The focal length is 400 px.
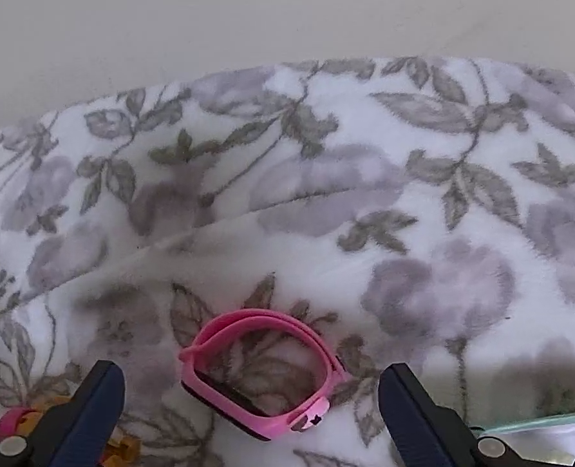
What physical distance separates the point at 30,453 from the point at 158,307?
0.126 meters

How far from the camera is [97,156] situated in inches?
9.85

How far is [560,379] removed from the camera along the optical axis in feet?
0.438

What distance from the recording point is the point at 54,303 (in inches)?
7.76

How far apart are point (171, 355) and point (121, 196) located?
0.353ft

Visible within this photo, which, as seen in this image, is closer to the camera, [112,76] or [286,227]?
[286,227]

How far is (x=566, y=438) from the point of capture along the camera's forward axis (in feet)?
0.388

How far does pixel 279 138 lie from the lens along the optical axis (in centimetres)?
21.9

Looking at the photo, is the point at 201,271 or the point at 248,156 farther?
the point at 248,156

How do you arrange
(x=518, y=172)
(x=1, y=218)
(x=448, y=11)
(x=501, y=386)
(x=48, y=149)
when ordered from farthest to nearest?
(x=48, y=149) → (x=1, y=218) → (x=448, y=11) → (x=518, y=172) → (x=501, y=386)

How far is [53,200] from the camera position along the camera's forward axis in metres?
0.242

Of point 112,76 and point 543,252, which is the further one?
point 112,76

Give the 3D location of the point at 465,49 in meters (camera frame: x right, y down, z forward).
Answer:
(0.122, -0.125, 0.229)

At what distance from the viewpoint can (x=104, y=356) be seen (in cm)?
18.0

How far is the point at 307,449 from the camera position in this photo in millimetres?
144

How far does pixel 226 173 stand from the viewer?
215 mm

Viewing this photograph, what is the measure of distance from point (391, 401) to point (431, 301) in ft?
0.265

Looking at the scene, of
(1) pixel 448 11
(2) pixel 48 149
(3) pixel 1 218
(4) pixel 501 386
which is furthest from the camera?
(2) pixel 48 149

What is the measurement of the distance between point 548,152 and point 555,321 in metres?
0.094

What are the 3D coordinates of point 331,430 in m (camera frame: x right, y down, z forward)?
(0.019, 0.079, 0.146)

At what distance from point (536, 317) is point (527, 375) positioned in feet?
0.084

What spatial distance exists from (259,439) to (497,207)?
152mm

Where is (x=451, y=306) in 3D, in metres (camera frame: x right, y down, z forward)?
(0.071, 0.031, 0.159)
